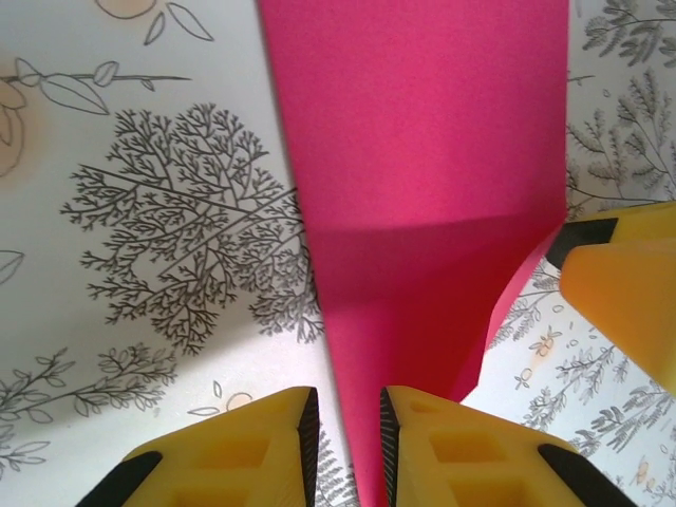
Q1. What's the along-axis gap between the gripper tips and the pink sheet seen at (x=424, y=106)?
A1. Approximately 2.3in.

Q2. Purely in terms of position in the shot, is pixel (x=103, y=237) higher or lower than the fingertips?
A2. Pixel (x=103, y=237) is higher in the shot.

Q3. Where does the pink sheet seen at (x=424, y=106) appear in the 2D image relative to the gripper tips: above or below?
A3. In the 2D image, the pink sheet seen at (x=424, y=106) is above the gripper tips.

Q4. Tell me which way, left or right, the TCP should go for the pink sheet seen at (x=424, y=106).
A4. Right, no doubt.

